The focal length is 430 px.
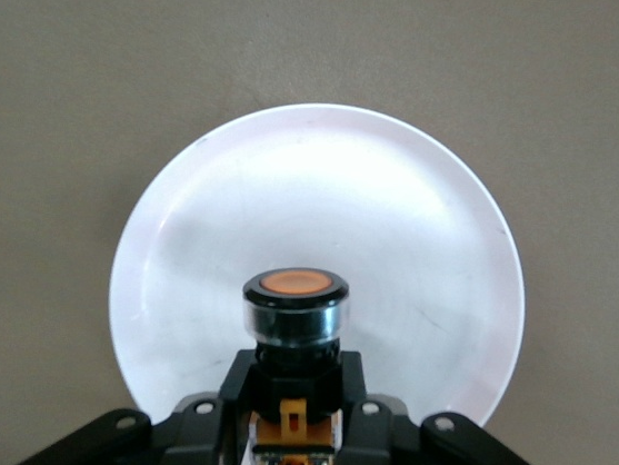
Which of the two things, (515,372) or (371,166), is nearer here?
(371,166)

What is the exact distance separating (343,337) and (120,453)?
0.393 ft

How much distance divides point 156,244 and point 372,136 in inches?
4.31

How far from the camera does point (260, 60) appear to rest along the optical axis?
0.197 m

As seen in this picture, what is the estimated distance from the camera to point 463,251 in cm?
19.3

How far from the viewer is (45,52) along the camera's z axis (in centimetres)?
20.1

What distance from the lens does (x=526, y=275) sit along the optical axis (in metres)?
0.205

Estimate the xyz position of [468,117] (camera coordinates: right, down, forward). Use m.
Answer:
(0.074, -0.054, 0.195)

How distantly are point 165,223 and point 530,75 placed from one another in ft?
0.595

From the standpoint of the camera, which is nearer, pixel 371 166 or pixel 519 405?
pixel 371 166

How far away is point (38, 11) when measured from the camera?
0.198 meters

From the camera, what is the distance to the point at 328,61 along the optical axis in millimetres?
195

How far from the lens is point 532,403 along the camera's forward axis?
21.4cm

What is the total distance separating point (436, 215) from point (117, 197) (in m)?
0.150

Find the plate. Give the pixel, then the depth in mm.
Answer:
[338, 197], 197 mm

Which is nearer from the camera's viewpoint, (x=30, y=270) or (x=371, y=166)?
(x=371, y=166)

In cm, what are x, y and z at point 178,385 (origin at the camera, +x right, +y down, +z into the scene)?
(-6.3, 7.4, 21.3)

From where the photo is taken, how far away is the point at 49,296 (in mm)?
218
